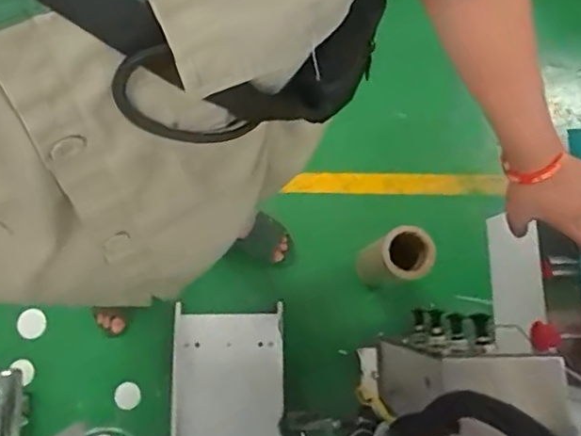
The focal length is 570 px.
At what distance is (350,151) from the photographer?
1.426 metres

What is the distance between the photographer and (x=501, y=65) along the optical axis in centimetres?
45.3

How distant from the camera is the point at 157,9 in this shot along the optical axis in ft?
0.664

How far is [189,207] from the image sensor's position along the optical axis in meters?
0.356

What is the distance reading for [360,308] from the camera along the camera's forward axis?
1397 millimetres

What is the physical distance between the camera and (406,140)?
1.381 metres

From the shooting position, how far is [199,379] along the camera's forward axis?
4.351ft

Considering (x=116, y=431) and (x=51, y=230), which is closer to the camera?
(x=51, y=230)

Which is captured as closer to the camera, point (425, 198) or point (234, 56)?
point (234, 56)

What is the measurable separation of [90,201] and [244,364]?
1.098 m

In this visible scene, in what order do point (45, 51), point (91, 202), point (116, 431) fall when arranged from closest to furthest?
point (45, 51), point (91, 202), point (116, 431)

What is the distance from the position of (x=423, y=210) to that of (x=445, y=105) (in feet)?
0.851

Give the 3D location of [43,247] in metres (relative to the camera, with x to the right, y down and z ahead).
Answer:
(-0.138, 0.016, 0.317)

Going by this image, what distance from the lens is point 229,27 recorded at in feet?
0.718

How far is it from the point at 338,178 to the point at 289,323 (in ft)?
1.238

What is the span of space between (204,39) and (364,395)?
119.7 cm

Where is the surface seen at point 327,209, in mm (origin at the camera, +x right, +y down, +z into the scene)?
(93, -24, 1490)

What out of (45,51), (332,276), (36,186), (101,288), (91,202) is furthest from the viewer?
(332,276)

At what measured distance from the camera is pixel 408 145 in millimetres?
1381

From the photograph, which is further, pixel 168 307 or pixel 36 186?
pixel 168 307

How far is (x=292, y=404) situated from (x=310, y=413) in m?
0.045

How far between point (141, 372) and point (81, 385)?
135mm

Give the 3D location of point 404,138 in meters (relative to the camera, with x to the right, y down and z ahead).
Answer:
(0.273, -0.193, 1.381)
